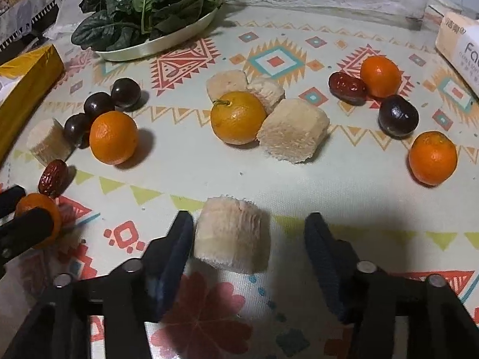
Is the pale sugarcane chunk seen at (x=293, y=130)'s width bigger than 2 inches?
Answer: No
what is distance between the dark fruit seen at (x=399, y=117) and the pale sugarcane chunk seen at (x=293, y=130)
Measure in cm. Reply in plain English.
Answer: The dark fruit seen at (x=399, y=117) and the pale sugarcane chunk seen at (x=293, y=130) sit about 7.5 centimetres from each other.
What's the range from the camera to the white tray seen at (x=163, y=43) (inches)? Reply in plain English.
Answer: The depth of the white tray seen at (x=163, y=43) is 9.2 inches.
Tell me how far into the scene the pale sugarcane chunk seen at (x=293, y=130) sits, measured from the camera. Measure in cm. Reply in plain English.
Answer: The estimated depth of the pale sugarcane chunk seen at (x=293, y=130) from the camera is 13.2 centimetres.
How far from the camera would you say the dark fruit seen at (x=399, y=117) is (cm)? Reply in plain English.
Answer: In this image, the depth of the dark fruit seen at (x=399, y=117) is roughly 14.2 centimetres.
